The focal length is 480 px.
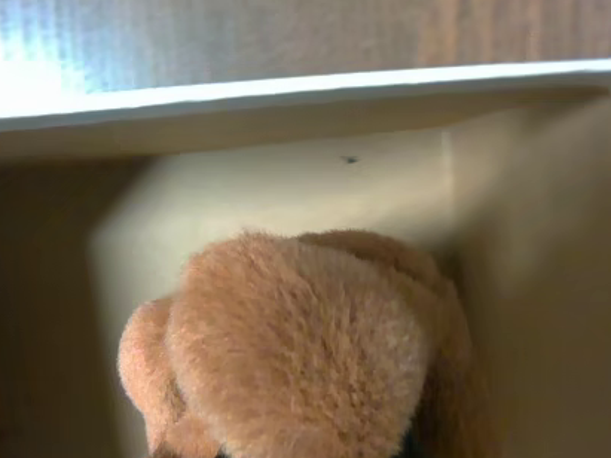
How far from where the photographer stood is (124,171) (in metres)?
0.176

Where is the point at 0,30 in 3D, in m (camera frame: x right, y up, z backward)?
(-0.104, 0.068, -0.167)

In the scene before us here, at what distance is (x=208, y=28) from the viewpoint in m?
0.175

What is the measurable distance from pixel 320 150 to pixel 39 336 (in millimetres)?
125

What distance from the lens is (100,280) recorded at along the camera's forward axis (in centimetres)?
17.9

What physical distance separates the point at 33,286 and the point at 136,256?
1.45 inches

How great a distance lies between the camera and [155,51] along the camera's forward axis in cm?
17.4

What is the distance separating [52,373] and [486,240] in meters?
0.169

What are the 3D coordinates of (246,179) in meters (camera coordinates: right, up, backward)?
(-0.022, 0.019, -0.182)

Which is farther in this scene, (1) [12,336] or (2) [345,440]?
(1) [12,336]

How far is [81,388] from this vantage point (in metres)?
0.183

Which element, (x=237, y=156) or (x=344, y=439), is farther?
(x=237, y=156)

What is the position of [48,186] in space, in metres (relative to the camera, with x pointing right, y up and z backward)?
(-0.089, 0.015, -0.169)

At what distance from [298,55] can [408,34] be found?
44mm

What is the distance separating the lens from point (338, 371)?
63 mm

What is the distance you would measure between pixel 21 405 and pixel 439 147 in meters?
0.187

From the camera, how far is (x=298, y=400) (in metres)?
0.062

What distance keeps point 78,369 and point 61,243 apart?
0.159ft

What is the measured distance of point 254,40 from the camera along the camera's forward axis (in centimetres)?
17.8

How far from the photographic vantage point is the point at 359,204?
0.188m

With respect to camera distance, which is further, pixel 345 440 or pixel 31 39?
pixel 31 39
